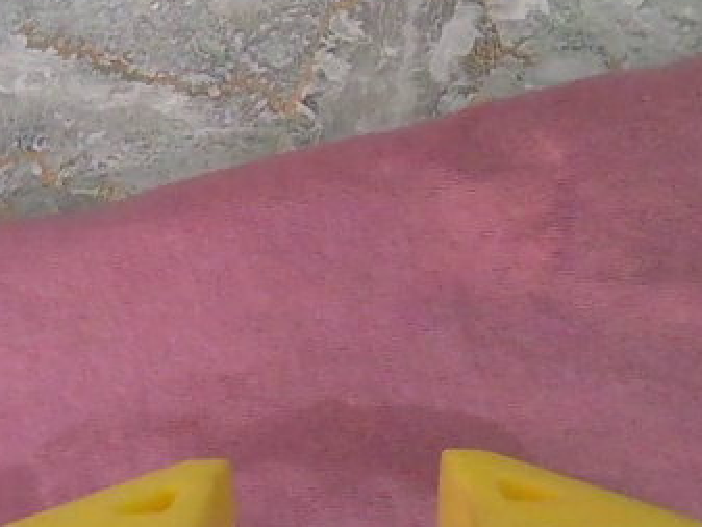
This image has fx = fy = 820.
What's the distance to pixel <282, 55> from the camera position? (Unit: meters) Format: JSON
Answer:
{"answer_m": 0.175}
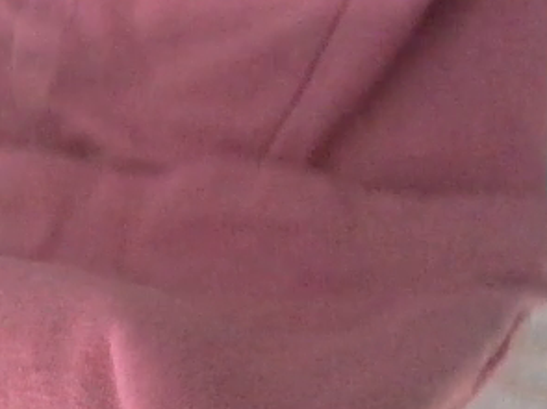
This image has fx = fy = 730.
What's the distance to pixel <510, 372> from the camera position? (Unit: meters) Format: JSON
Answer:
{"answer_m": 0.197}
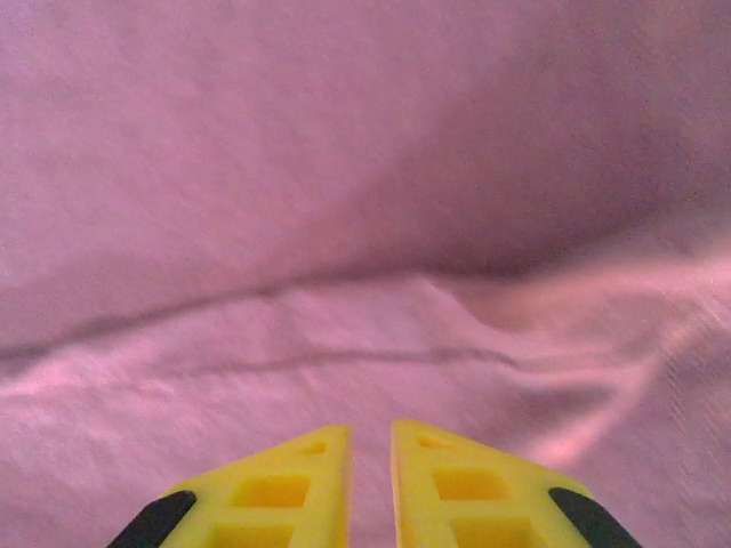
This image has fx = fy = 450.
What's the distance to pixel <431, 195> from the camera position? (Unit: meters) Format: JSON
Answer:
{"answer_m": 0.116}
